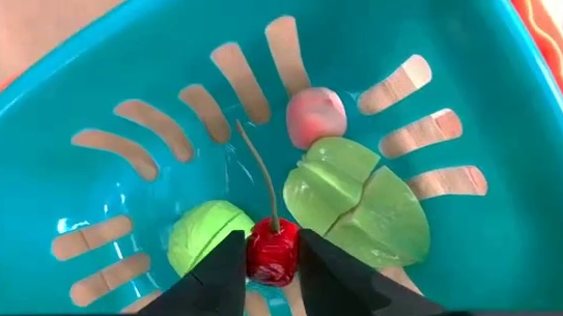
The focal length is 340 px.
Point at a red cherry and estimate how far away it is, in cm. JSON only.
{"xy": [272, 251], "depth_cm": 9.6}
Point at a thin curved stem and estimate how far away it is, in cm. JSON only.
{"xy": [240, 127], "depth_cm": 20.2}
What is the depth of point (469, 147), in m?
0.14
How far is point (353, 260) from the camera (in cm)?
8.1
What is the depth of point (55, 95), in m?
0.13
